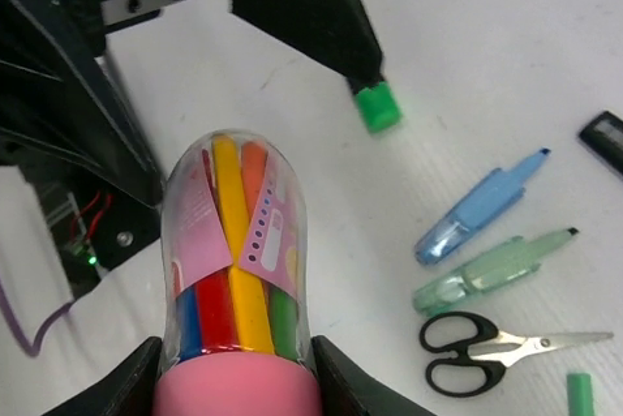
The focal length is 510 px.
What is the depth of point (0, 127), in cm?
15.3
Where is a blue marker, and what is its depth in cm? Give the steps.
Location: (495, 194)
Endpoints: (417, 259), (548, 150)
Size in the image = √((548 - 417)² + (259 - 150)²) = 170 px
Actual size ≈ 11.6 cm
Distance = focal length × actual size / size in the image = 510 × 11.6 / 170 = 34.8 cm
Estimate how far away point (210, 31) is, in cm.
48.1
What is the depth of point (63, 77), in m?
0.134
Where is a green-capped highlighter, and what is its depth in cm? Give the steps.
Location: (510, 261)
Endpoints: (415, 306), (576, 230)
Size in the image = √((576 - 415)² + (306 - 230)²) = 178 px
Actual size ≈ 11.6 cm
Distance = focal length × actual size / size in the image = 510 × 11.6 / 178 = 33.2 cm
